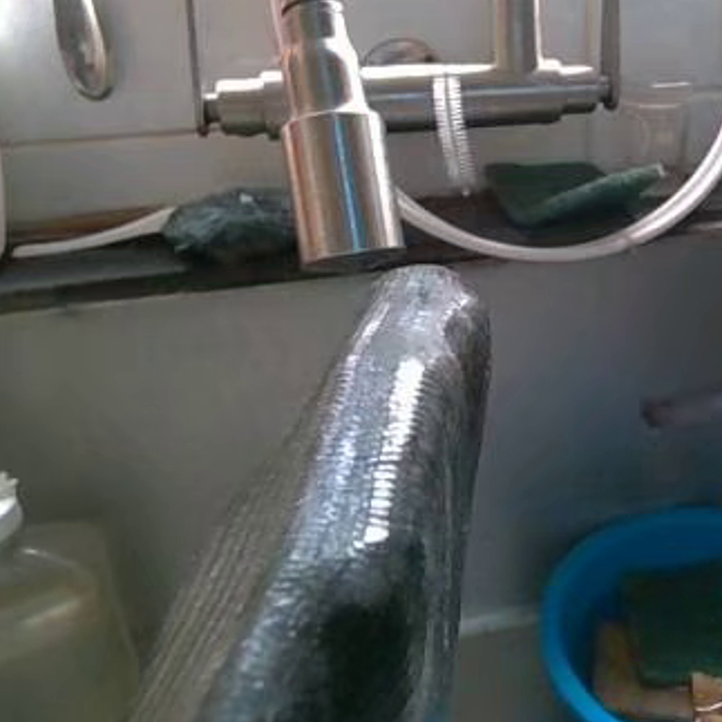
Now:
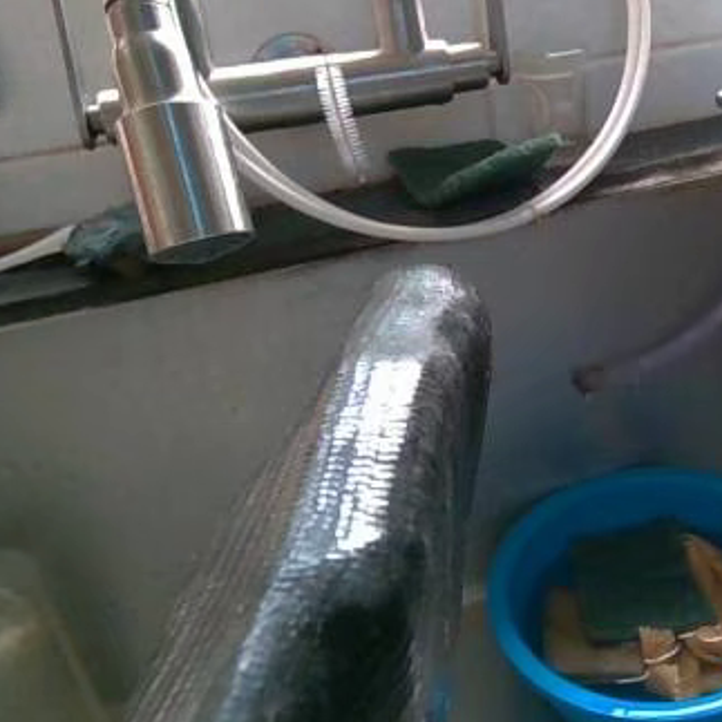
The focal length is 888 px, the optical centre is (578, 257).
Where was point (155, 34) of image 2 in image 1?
[328, 42]
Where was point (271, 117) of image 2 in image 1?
hidden
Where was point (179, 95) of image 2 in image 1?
[347, 105]
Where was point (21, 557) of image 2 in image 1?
[91, 532]
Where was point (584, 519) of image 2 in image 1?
[639, 554]
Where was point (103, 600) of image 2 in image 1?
[161, 581]
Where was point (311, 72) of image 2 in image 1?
[428, 81]
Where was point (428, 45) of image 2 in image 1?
[542, 65]
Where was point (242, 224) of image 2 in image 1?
[394, 240]
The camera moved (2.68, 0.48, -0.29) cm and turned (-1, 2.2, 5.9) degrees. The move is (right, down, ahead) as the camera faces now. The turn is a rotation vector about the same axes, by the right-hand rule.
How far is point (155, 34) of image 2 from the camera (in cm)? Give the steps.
In image 1: (328, 42)
Lens distortion: small
Corrected for the turn = (328, 42) rotated by (1, -2.2, -5.9) degrees = (268, 52)
Parallax in x = 268 - 155 = 113 px
Pixels from centre = 268 - 578 = -310 px
Depth = (focal length * move right - pixels from centre * move ahead) / parallax = (888 * 2.68 - (-310) * (-0.29)) / 113 = (2379.84 - 89.9) / 113 = 2289.94 / 113 = 20.3 cm
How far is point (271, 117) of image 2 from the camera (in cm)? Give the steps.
In image 1: hidden, so can't triangulate
Estimated depth ≈ 38.8 cm
